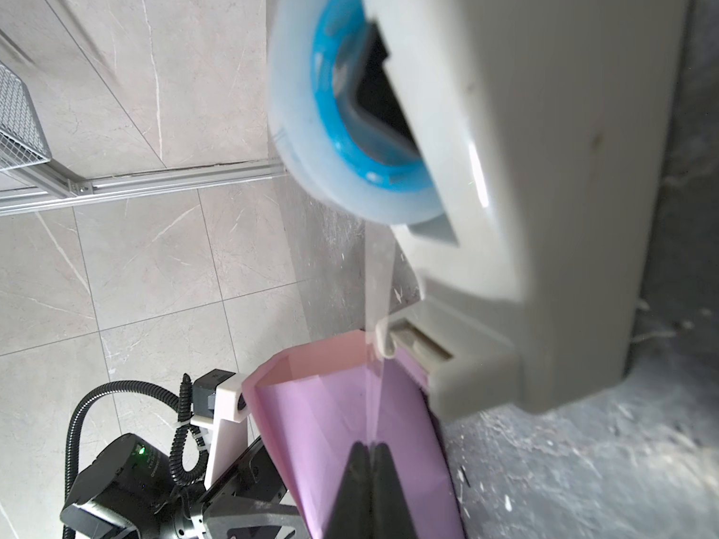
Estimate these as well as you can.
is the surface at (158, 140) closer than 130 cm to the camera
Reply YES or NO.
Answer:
YES
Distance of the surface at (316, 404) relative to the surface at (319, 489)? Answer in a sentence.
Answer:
In the real scene, the surface at (319, 489) and the surface at (316, 404) are separated by 3.6 cm, point to point.
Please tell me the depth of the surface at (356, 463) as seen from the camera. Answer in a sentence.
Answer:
From where the picture was taken, the surface at (356, 463) is about 8.1 cm away.
